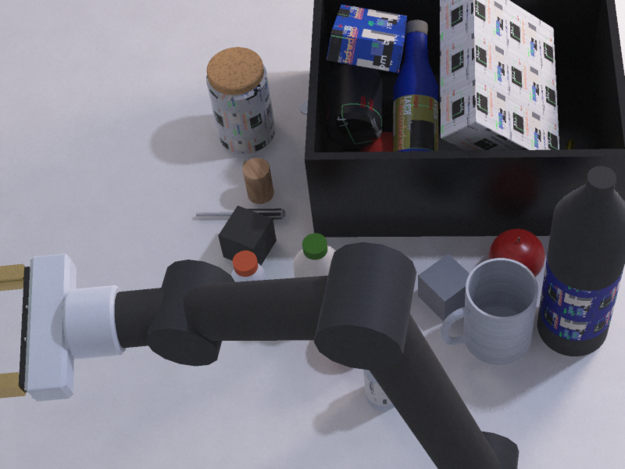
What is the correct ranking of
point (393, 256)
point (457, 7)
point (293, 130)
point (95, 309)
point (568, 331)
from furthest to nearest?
point (293, 130)
point (457, 7)
point (568, 331)
point (95, 309)
point (393, 256)

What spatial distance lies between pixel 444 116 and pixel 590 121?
0.302m

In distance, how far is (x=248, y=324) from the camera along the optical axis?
1077 millimetres

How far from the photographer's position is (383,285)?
968 millimetres

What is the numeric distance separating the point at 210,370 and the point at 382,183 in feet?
1.052

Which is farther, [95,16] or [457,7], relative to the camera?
[95,16]

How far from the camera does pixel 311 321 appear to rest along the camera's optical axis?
101.0 centimetres

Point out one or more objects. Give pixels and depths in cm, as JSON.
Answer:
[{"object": "bottle", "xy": [416, 96], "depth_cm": 160.7}, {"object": "mug", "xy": [496, 298], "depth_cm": 154.8}]

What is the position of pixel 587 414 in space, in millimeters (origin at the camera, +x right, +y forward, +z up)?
(330, 1475, -217)

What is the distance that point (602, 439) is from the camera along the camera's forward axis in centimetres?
145.5

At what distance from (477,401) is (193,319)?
0.487m

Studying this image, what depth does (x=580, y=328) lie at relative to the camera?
1463mm

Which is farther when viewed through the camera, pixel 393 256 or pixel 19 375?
pixel 19 375

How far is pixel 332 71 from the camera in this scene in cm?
166.9

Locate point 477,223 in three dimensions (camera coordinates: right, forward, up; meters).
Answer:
(0.216, 1.606, 0.015)

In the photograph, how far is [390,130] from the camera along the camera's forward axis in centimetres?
173.9

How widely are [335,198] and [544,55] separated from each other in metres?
0.339

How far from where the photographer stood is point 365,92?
1.617 m
